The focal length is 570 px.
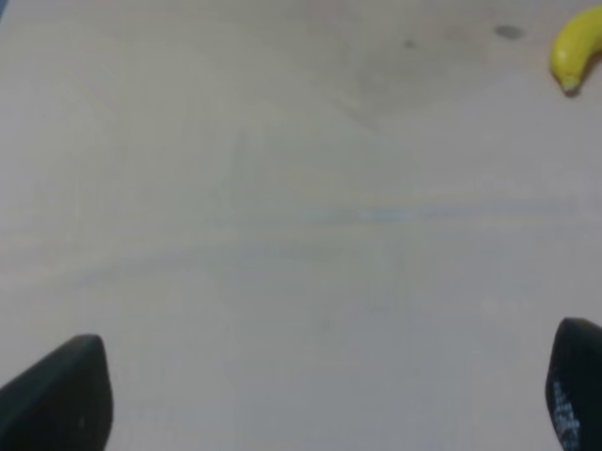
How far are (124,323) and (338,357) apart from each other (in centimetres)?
13.1

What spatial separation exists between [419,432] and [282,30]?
341 mm

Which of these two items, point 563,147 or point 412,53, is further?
point 412,53

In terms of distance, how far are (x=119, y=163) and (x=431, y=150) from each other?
0.228 metres

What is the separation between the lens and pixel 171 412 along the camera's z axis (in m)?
0.323

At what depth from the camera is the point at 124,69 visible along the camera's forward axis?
465mm

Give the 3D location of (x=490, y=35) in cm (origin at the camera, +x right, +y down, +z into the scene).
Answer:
(16.3, -16.0, 49.4)

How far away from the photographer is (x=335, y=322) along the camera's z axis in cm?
35.3

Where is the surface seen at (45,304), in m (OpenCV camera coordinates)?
(-0.157, 0.051, 0.356)

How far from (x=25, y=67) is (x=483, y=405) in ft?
1.379

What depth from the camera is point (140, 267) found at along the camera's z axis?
0.371 metres

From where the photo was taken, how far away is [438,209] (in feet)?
1.308

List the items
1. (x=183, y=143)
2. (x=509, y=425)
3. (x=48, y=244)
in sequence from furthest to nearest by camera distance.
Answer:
(x=183, y=143) > (x=48, y=244) > (x=509, y=425)

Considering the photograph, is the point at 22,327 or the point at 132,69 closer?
the point at 22,327

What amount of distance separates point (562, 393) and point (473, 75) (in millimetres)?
406

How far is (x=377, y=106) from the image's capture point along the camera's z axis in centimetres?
44.9

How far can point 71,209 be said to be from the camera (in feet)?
1.292

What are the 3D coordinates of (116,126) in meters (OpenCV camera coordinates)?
(-0.138, -0.072, 0.434)

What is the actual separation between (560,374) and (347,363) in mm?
243

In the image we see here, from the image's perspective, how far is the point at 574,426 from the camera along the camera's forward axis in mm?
99

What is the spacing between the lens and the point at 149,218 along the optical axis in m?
0.391

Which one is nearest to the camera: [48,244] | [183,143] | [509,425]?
[509,425]

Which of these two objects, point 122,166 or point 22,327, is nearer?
point 22,327
